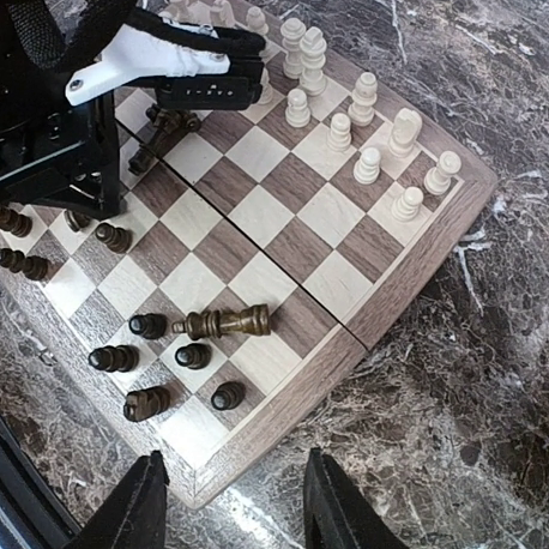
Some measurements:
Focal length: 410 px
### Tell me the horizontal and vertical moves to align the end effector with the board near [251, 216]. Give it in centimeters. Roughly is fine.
1 cm right and 1 cm up

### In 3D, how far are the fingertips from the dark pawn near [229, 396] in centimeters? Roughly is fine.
12 cm

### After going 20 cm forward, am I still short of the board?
no

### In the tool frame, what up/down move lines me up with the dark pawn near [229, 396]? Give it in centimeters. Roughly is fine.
6 cm down

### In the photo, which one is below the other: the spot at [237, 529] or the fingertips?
the spot at [237, 529]

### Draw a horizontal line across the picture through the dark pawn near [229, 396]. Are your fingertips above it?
no

